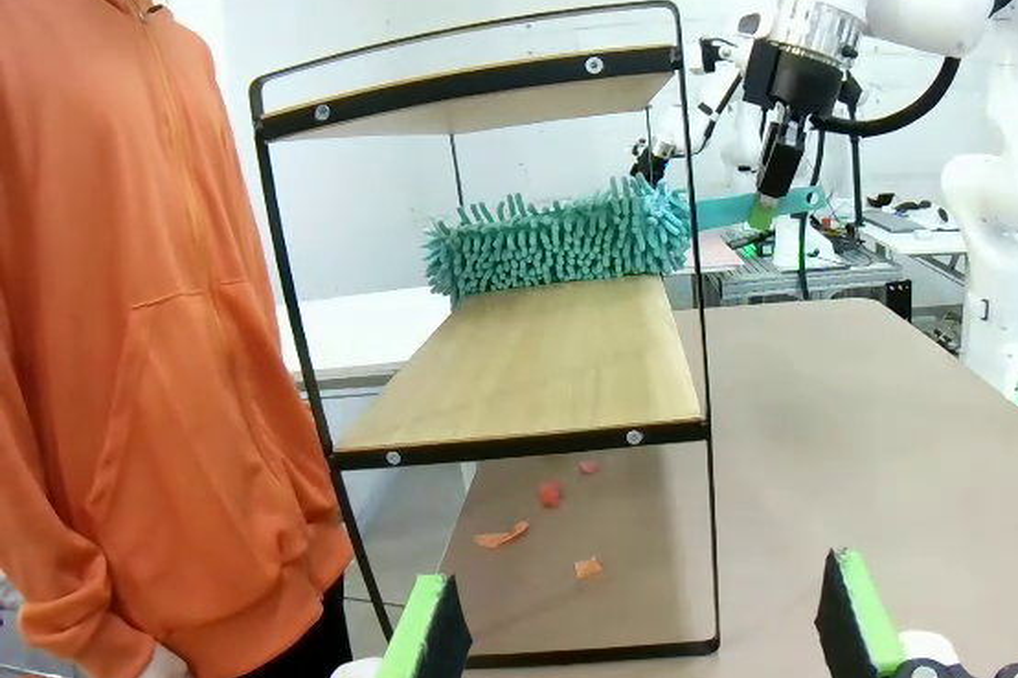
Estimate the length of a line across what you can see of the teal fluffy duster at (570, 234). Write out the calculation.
True size ≈ 26.9 cm
Edges: (426, 252), (689, 220)
Size in the image = √((689 − 426)² + (252 − 220)²) = 265 px
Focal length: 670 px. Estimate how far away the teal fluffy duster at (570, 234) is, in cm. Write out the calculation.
Distance = focal length × true size ÷ size in the image = 670 × 26.9 ÷ 265 = 68.0 cm
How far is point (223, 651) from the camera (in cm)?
48.3
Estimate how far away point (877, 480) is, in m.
0.548
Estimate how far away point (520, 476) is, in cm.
63.3
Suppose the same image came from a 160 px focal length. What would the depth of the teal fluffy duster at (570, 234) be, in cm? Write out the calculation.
Distance = focal length × true size ÷ size in the image = 160 × 26.9 ÷ 265 = 16.2 cm
